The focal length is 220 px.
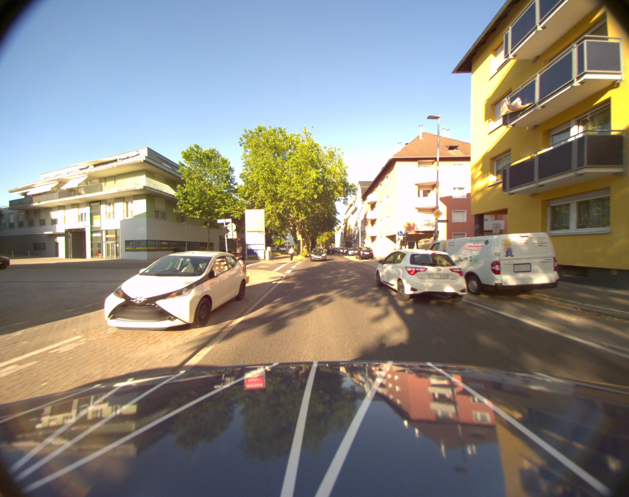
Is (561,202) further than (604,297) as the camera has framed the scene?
Yes

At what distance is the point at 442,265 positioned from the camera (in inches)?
265

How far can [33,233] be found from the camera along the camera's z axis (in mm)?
37053

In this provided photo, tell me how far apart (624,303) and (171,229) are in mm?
37993

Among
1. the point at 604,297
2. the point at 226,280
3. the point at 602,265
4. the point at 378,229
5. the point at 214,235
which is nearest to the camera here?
the point at 226,280

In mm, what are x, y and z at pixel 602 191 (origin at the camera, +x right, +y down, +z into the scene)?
(9268, -1907, 7141)

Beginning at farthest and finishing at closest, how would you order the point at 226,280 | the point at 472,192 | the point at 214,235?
1. the point at 214,235
2. the point at 472,192
3. the point at 226,280

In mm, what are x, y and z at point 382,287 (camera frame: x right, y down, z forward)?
(2428, 1324, 8003)

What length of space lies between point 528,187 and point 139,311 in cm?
1239

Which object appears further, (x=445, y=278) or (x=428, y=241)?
(x=428, y=241)

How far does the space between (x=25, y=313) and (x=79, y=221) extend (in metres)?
37.9

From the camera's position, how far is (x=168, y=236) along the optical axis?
30.1m

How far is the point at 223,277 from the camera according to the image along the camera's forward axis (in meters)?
5.73

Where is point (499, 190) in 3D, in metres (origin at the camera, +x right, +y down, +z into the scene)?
(9.23, -3.02, 11.12)

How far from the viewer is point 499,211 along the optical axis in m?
11.4

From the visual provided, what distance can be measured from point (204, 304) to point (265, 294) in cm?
375

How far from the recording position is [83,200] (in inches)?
1159

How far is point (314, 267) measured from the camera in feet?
58.3

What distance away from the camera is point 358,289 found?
28.0 ft

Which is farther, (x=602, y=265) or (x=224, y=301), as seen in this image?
(x=602, y=265)

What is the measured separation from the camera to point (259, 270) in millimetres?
16152

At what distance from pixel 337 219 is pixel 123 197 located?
4595cm

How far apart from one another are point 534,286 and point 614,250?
3381 mm
